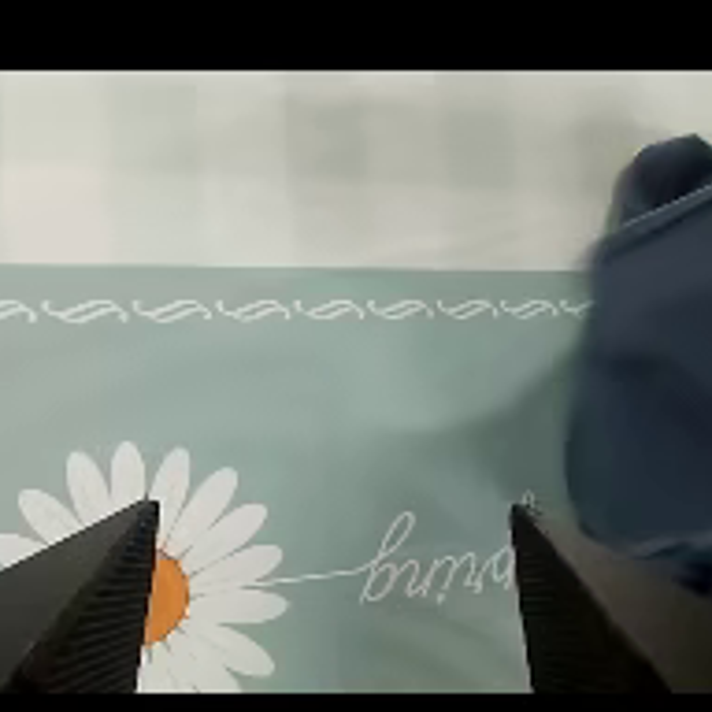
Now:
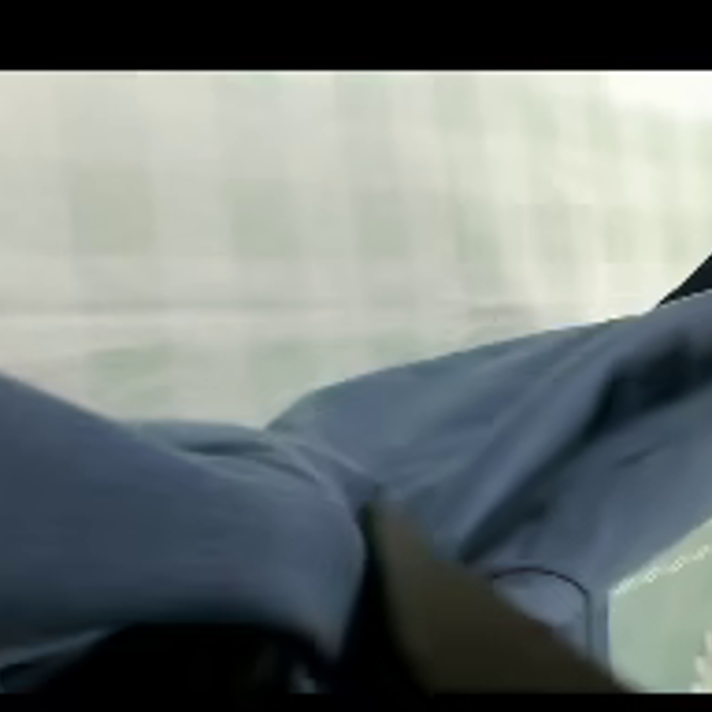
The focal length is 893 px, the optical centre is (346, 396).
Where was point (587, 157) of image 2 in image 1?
out of view
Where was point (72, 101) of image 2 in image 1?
out of view
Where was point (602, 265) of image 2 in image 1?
out of view
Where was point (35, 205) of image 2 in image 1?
out of view
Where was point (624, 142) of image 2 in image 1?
out of view
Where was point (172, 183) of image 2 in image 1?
out of view
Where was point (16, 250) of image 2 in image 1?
out of view
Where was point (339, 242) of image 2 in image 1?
out of view
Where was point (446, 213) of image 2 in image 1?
out of view
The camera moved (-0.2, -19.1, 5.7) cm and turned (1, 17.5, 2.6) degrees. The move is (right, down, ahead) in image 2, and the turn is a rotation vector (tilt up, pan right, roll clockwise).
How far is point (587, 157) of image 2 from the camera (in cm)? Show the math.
Same point in image 1: out of view, so can't triangulate
Depth ≈ 60.4 cm
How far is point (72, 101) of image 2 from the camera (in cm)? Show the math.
Same point in image 1: out of view, so can't triangulate
Depth ≈ 37.1 cm
